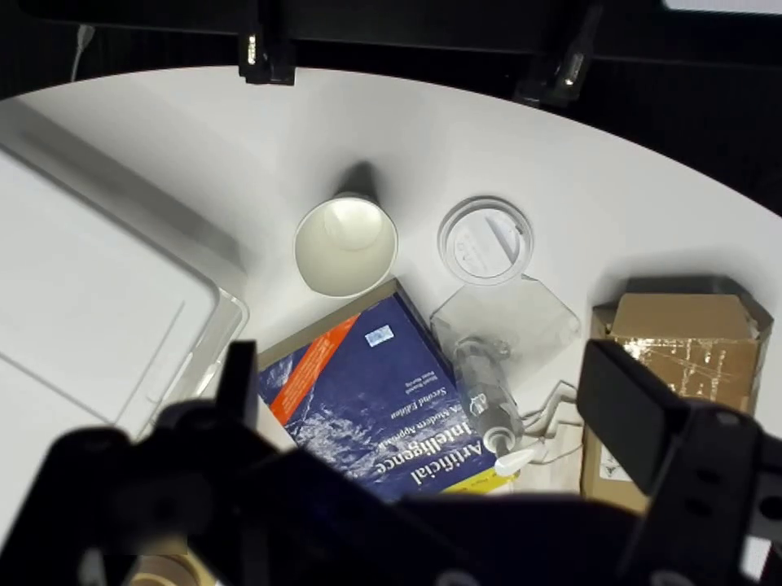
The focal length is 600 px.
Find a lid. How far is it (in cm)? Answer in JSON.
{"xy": [485, 229], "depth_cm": 58.4}
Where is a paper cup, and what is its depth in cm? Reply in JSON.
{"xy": [344, 245], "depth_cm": 53.9}
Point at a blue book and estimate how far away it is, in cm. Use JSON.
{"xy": [359, 393], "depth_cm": 59.4}
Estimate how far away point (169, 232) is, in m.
0.62
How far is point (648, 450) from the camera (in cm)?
13.1
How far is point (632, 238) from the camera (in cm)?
57.3
